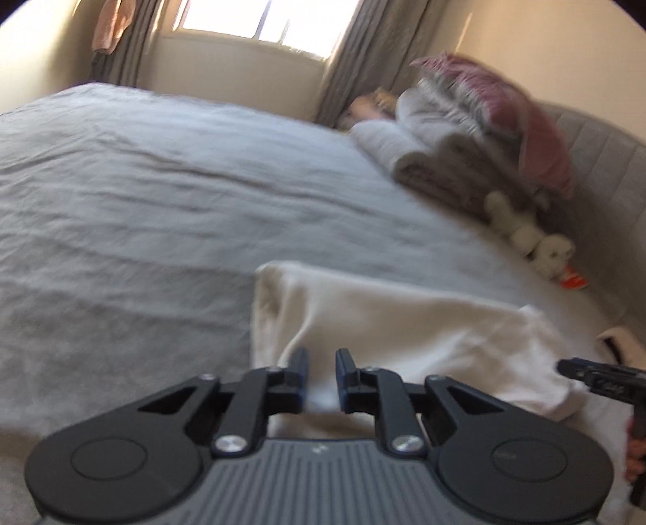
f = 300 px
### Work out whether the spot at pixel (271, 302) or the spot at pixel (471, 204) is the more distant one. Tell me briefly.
It's the spot at pixel (471, 204).

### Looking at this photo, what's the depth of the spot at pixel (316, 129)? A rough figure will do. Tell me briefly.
Its depth is about 1224 mm.

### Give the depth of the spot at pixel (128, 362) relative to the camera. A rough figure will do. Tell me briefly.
Looks like 140 mm.

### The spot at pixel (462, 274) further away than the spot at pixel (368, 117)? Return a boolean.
false

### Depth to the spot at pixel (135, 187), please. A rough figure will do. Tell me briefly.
Estimated at 298 mm.

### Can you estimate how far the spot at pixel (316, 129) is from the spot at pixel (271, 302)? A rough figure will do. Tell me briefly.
Somewhere around 1235 mm.

